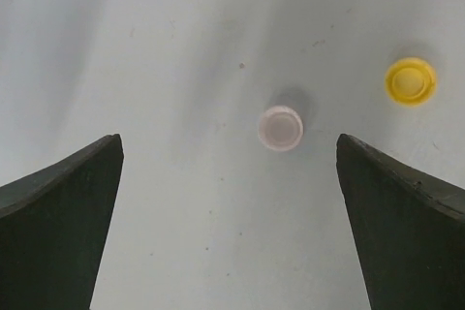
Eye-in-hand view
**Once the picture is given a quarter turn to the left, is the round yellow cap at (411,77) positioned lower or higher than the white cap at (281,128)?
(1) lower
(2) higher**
2

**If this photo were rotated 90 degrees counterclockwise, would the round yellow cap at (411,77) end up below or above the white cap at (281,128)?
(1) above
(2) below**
1

